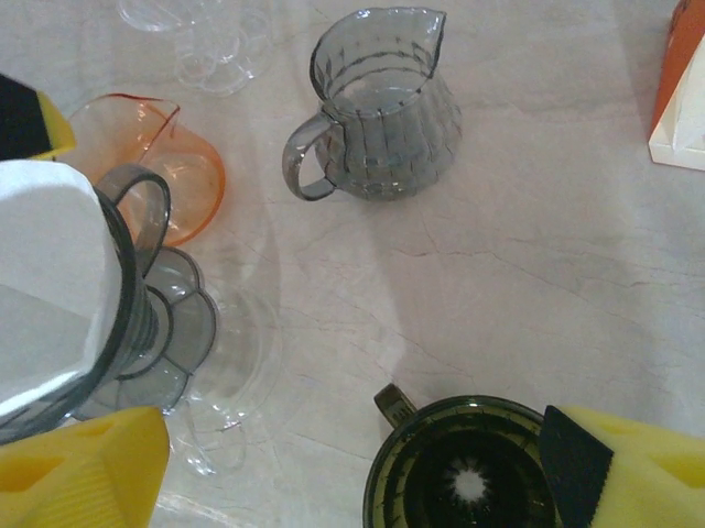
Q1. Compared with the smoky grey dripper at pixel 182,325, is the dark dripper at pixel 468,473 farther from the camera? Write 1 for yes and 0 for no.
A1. 1

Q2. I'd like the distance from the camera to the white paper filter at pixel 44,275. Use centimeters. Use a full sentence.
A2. The z-distance from the camera to the white paper filter at pixel 44,275 is 14.7 centimeters.

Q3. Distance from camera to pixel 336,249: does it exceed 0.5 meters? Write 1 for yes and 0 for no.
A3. 0

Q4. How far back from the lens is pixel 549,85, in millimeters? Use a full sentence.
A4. The camera is separated from pixel 549,85 by 331 millimeters.

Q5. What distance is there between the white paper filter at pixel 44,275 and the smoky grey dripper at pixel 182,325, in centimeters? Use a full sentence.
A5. As the crow flies, the white paper filter at pixel 44,275 to the smoky grey dripper at pixel 182,325 is 8.0 centimeters.

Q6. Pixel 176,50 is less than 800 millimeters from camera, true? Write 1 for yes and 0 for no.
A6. 1

